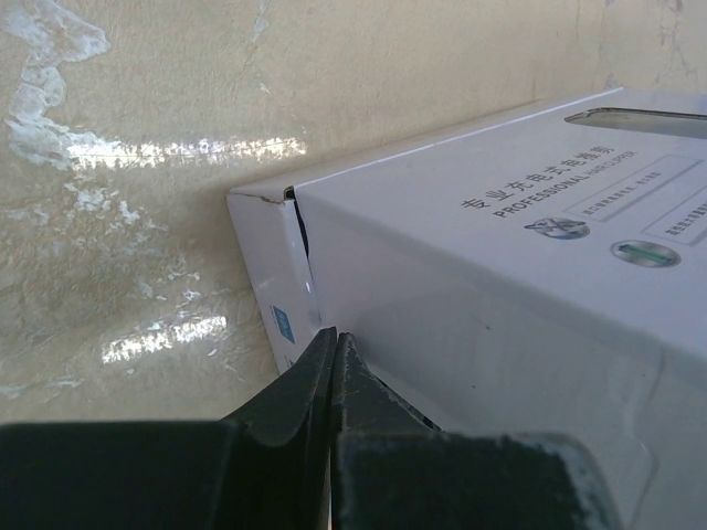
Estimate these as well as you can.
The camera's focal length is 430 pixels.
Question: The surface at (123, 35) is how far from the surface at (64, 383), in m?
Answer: Best guess: 0.139 m.

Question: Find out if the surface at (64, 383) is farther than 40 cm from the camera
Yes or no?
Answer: No

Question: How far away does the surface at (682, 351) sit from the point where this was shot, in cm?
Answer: 6.8 cm or so.

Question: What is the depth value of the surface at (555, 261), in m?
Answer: 0.094 m.

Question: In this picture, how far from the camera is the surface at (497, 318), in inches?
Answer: 3.7 in, roughly.

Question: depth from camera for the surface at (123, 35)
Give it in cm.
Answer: Somewhere near 16.4 cm.

